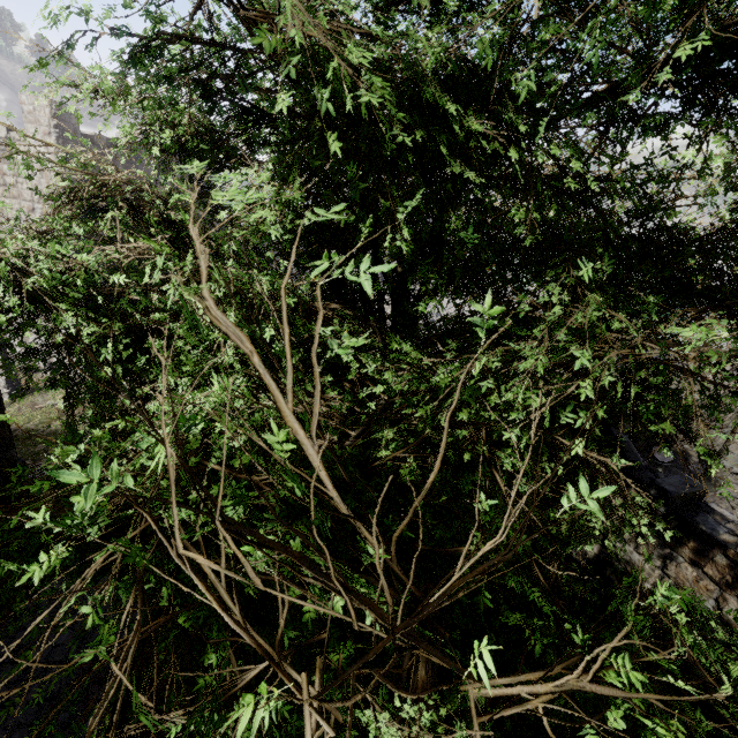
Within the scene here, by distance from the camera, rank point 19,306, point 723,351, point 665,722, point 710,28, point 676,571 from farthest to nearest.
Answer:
point 676,571 > point 19,306 > point 723,351 > point 710,28 > point 665,722

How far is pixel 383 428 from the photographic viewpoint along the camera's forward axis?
3234mm

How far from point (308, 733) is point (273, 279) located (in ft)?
13.2

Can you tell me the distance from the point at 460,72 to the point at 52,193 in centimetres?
491

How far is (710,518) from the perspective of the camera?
16.6 feet

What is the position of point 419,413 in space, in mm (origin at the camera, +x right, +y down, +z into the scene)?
(424, 375, 3117)

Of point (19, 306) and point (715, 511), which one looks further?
point (715, 511)

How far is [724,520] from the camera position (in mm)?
5062

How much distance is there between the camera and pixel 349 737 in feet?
3.45

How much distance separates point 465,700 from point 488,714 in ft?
8.59

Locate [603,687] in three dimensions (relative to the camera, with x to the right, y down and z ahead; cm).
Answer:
(76, 103, 120)

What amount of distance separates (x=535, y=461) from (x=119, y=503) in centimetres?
306

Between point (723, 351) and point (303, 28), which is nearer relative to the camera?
point (303, 28)

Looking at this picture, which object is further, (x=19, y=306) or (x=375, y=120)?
(x=19, y=306)

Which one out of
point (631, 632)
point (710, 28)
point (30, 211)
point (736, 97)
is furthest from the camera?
point (30, 211)

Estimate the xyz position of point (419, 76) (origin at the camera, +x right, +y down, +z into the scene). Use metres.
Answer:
(0.29, -1.68, 2.13)

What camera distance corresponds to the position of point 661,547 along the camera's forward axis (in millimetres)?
5305

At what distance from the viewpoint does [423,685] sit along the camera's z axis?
4.07 feet

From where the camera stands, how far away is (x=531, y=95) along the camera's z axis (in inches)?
101

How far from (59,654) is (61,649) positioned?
9 centimetres

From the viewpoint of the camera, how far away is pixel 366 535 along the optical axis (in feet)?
4.37

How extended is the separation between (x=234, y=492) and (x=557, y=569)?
4.62 m

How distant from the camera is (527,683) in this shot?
3.26 m
